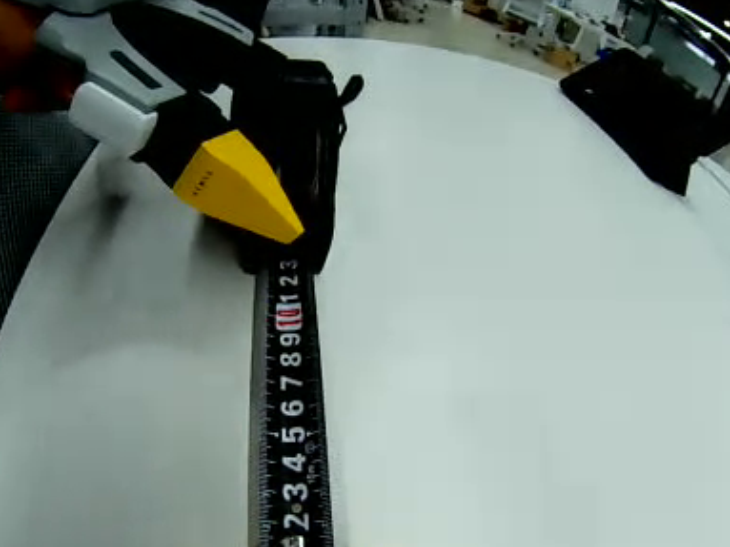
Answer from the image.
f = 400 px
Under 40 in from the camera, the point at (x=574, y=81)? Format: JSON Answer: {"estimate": true}
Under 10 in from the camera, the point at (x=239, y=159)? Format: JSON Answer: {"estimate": true}
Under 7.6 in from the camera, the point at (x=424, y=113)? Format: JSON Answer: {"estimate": false}
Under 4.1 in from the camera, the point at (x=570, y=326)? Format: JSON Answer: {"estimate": false}
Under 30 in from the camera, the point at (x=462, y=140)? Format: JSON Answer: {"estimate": true}
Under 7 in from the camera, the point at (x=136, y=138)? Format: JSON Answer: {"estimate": true}
